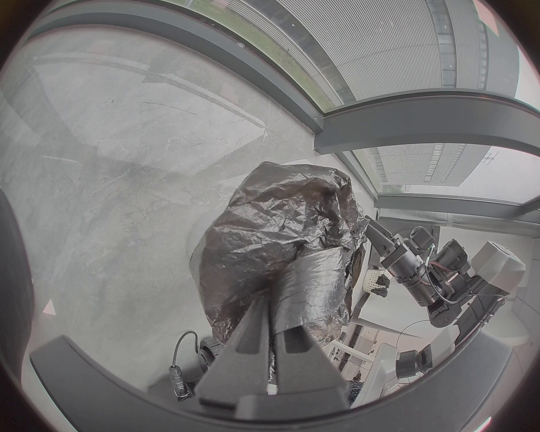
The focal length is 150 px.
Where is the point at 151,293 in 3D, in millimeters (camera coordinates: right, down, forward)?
(-246, 161, 240)

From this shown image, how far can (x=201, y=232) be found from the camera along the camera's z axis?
30.7 cm

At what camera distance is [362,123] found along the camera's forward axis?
0.403m

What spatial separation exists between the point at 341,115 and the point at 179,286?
2.346ft

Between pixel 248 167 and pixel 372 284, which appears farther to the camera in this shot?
pixel 372 284

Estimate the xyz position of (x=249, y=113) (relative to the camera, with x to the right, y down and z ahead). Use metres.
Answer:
(-0.054, -0.267, 0.345)

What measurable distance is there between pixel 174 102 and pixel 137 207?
220 millimetres

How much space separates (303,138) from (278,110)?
0.136 meters

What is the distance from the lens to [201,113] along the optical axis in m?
0.268

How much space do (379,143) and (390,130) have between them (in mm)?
58

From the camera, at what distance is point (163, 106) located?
0.707ft

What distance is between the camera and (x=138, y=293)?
0.730 feet

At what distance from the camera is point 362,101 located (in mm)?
397

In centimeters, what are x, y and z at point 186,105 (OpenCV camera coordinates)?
(-17.3, -23.0, 24.5)

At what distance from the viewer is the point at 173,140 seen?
244mm

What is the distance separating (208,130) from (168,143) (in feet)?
0.297

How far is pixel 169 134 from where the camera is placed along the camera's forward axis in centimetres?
23.6

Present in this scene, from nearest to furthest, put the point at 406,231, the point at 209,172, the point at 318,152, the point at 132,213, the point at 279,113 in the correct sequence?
the point at 132,213
the point at 209,172
the point at 279,113
the point at 318,152
the point at 406,231

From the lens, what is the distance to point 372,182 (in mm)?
1135

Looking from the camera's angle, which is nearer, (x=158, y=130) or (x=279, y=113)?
(x=158, y=130)

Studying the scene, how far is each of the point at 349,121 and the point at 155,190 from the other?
60.0 centimetres

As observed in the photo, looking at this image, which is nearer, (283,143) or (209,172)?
(209,172)

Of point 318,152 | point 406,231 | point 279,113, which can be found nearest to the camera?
point 279,113
